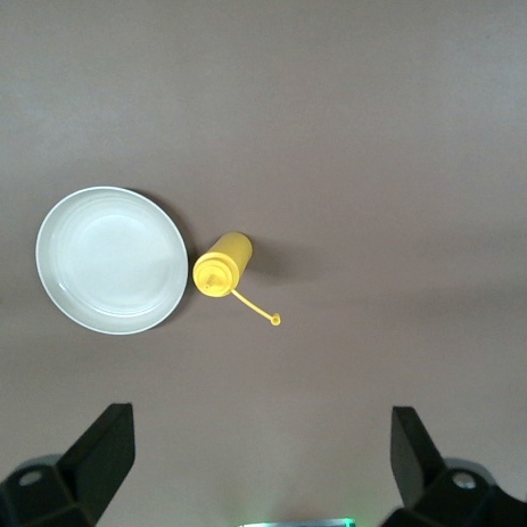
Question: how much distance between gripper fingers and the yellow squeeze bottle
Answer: The gap is 0.280 metres.

